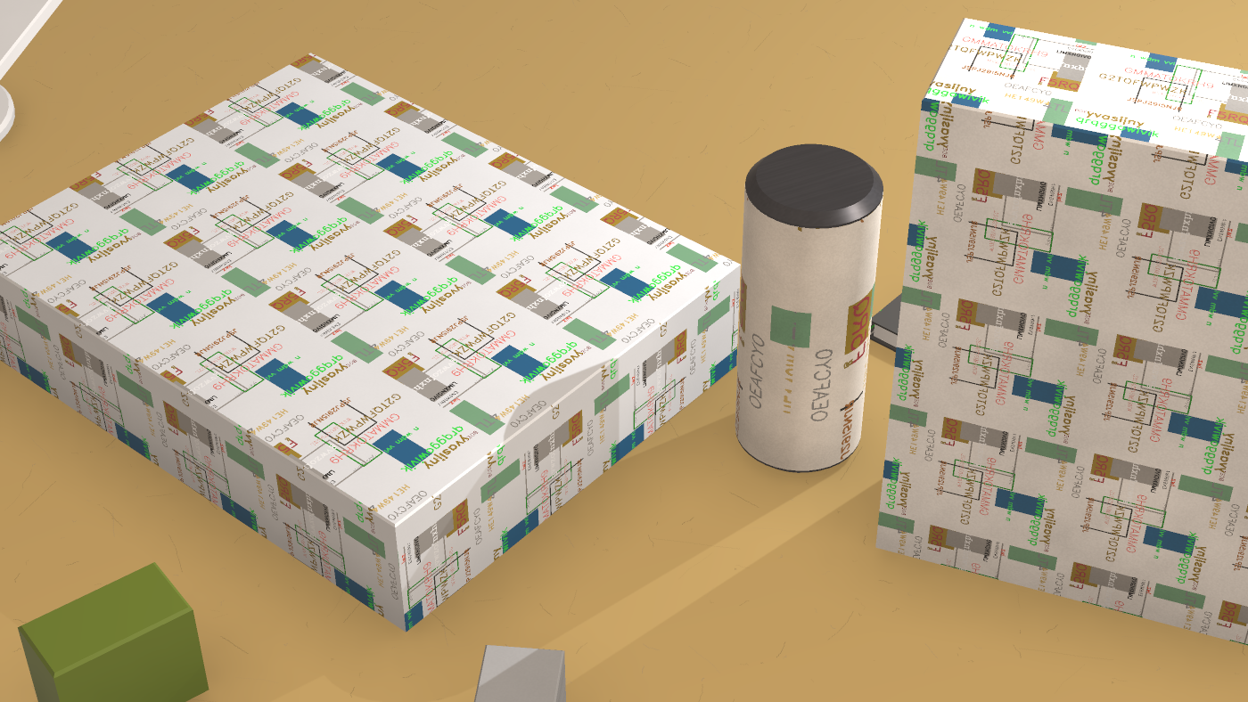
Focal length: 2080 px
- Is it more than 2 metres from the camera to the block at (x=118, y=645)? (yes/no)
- no
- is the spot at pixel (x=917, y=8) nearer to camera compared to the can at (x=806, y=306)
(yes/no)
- no
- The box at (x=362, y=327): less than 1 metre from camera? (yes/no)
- yes
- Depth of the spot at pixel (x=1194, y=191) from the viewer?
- 0.68 metres
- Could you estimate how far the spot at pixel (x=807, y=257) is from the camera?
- 0.79 metres
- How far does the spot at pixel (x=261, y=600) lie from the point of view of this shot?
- 0.81 metres
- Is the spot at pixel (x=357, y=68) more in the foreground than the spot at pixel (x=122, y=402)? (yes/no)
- no
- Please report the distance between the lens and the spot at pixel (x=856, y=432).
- 0.86 metres
